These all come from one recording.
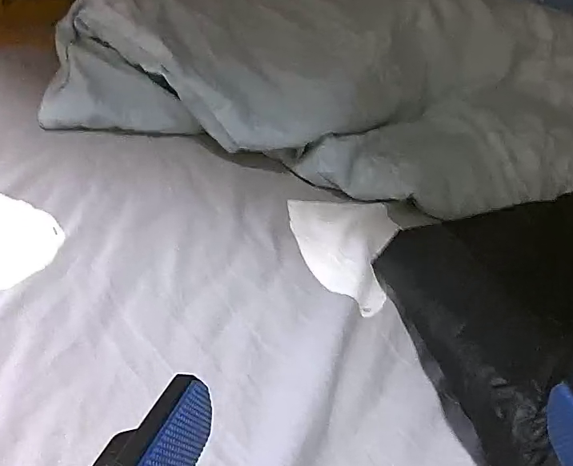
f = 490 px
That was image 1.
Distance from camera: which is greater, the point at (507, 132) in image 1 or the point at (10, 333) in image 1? The point at (507, 132) in image 1
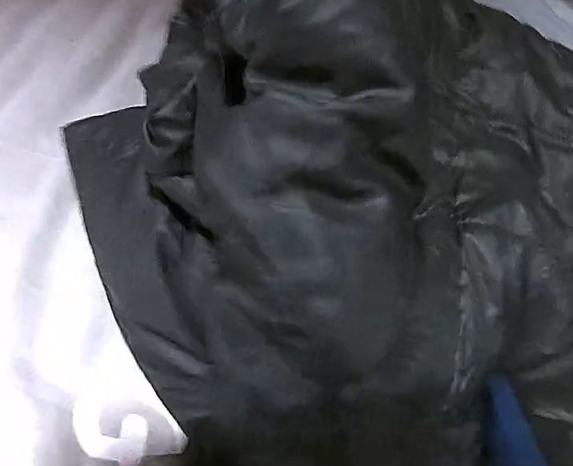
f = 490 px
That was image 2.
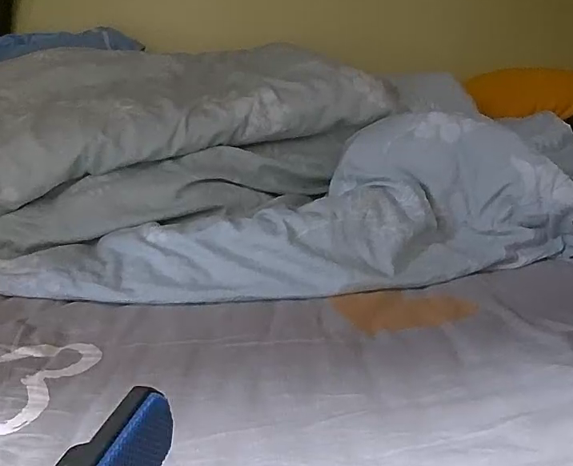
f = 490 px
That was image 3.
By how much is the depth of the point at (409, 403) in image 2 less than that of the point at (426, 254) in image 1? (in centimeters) 23 cm
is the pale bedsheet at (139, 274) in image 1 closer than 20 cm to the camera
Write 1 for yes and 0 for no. 0
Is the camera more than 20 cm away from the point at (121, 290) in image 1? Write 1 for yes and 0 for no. 1
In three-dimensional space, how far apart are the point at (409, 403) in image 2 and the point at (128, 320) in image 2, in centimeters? 8 cm
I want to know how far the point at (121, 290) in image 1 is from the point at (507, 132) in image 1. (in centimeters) 42 cm
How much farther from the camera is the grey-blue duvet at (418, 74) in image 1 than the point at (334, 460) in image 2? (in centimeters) 37 cm
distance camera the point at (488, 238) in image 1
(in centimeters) 38 cm
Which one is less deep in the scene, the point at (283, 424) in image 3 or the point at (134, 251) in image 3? The point at (283, 424) in image 3
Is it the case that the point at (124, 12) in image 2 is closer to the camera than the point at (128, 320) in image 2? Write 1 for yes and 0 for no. 0
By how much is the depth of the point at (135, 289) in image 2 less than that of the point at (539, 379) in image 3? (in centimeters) 15 cm
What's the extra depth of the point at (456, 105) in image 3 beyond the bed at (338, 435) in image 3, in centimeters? 49 cm
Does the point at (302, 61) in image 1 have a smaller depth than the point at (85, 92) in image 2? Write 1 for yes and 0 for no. 0
